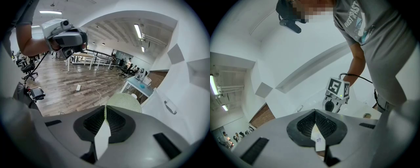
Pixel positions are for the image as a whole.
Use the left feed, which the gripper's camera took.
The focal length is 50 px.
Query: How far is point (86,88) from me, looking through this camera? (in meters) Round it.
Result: About 1.45 meters from the camera.
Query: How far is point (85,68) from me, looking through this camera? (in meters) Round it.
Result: About 2.54 meters from the camera.
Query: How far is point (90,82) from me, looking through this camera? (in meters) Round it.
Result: About 1.75 meters from the camera.
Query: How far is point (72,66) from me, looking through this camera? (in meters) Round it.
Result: About 2.23 meters from the camera.
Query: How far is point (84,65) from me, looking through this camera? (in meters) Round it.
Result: About 2.81 meters from the camera.
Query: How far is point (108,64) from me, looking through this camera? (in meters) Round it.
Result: About 4.61 meters from the camera.
